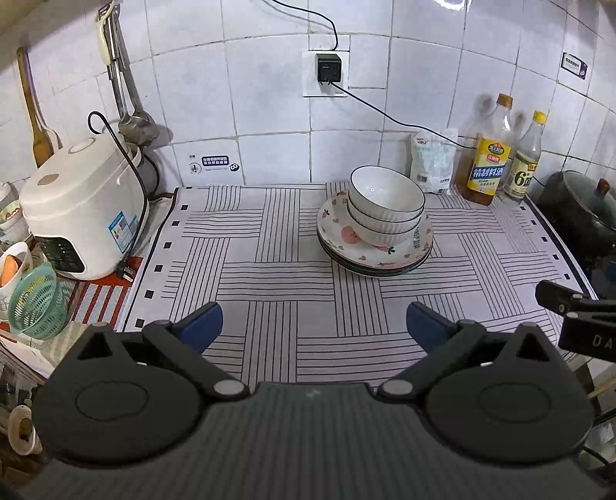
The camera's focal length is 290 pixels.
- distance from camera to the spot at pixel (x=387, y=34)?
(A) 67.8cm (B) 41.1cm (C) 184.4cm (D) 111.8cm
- (B)
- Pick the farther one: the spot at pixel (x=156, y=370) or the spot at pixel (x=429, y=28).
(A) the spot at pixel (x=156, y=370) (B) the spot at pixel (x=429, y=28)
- (B)
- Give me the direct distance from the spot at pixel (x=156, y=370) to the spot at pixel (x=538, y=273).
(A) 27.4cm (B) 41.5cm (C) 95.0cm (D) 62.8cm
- (D)
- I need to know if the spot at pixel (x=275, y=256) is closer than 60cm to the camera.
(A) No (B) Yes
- (B)
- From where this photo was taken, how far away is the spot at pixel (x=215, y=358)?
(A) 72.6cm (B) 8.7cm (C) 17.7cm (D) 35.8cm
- (D)
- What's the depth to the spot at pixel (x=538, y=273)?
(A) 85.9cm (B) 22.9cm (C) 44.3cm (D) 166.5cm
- (C)
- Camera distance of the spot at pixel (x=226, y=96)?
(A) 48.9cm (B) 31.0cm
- (A)
